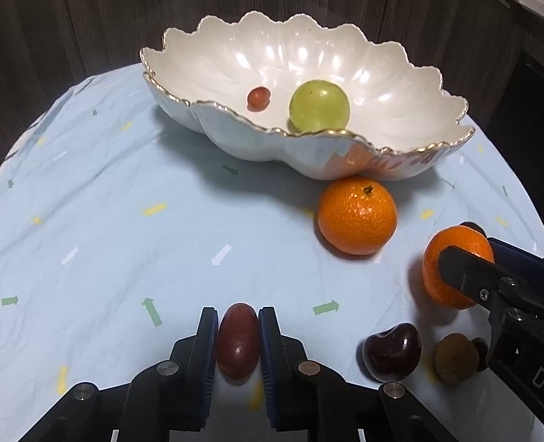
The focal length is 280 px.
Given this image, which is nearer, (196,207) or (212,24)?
(196,207)

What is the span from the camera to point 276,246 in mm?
162

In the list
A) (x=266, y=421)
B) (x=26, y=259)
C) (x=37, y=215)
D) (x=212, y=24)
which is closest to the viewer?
(x=266, y=421)

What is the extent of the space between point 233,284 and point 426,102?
254mm

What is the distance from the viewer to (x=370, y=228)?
0.14 meters

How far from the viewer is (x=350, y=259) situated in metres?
0.16

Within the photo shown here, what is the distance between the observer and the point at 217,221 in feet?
0.55

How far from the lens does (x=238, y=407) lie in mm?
105

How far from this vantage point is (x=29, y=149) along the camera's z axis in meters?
0.19

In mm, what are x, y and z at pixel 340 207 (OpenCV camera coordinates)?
(37, -8, 148)

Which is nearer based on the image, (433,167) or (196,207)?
(196,207)

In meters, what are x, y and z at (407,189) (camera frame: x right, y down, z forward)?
(0.109, -0.027, 0.205)

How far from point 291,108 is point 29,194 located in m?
0.22

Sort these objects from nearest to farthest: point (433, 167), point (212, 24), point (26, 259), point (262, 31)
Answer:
point (26, 259)
point (433, 167)
point (212, 24)
point (262, 31)

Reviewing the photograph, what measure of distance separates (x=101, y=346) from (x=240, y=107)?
220 mm

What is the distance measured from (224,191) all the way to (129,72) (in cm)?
26.2

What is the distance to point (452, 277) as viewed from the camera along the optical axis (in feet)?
0.38

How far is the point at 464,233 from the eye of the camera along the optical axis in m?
0.13

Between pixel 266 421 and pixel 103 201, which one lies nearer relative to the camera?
pixel 266 421

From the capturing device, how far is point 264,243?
0.16 metres

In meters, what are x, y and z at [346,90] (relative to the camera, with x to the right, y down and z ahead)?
(0.089, -0.151, 0.292)

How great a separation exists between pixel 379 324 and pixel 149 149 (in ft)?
0.66

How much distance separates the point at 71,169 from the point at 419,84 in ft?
1.13
